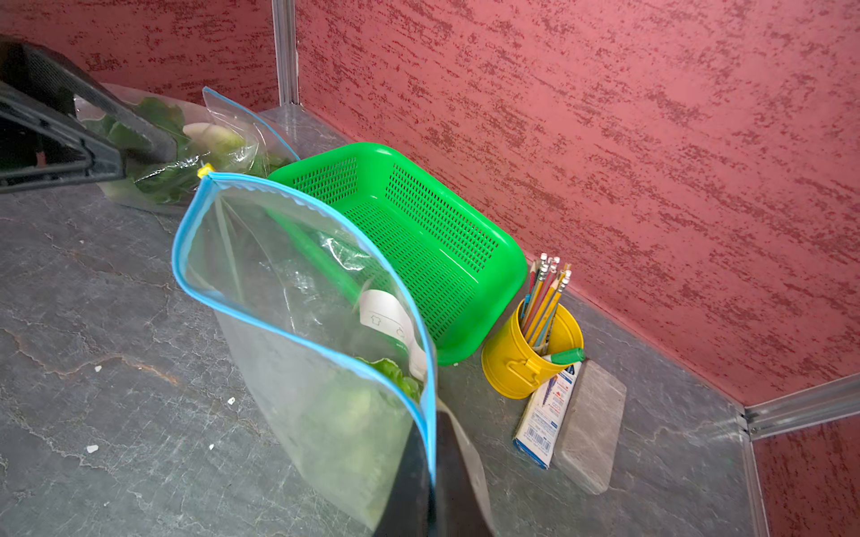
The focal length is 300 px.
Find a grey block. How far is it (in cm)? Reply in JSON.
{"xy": [583, 453], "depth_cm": 38.2}
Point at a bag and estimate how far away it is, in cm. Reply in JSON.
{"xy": [222, 135], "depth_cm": 40.0}
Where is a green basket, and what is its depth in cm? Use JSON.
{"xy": [458, 262], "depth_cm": 55.9}
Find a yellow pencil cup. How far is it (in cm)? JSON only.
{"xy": [518, 370], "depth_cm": 38.8}
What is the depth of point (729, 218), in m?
0.437
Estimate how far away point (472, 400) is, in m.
0.421
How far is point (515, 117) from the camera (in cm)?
52.2
